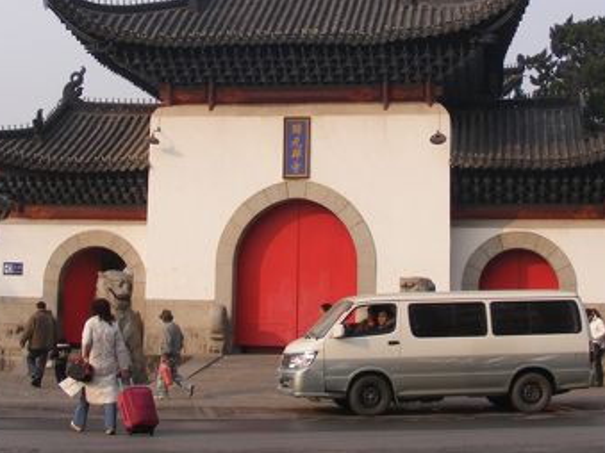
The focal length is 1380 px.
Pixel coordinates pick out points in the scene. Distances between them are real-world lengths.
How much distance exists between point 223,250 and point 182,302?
132cm

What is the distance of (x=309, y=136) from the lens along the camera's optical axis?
27516 mm

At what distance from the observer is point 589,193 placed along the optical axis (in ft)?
89.0

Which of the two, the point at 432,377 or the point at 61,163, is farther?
the point at 61,163

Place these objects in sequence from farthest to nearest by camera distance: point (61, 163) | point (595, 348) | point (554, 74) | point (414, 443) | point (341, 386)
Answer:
point (554, 74)
point (61, 163)
point (595, 348)
point (341, 386)
point (414, 443)

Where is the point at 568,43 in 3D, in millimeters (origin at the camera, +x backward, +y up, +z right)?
(-47975, 6361, 9249)

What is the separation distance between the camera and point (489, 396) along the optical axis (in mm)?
19950

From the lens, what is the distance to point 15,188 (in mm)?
28789

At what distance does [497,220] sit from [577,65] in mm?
21352

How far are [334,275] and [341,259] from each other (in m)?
0.35

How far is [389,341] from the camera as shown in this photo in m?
19.5

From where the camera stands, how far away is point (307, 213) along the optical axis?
27840mm

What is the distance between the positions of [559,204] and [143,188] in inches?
330

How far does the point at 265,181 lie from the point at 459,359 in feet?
29.3

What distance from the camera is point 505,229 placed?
89.9ft

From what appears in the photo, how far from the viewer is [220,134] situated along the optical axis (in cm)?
2778

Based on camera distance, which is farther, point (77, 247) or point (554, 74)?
point (554, 74)

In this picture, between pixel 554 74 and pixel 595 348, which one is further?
pixel 554 74

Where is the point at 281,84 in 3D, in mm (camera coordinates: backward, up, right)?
(-27706, 2856, -430)

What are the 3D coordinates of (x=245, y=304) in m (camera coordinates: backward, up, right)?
(-27.89, -1.56, -1.15)

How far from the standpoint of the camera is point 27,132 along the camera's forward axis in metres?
29.9

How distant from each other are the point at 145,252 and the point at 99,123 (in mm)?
3922

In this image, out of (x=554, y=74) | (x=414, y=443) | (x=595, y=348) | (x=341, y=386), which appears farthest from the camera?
(x=554, y=74)
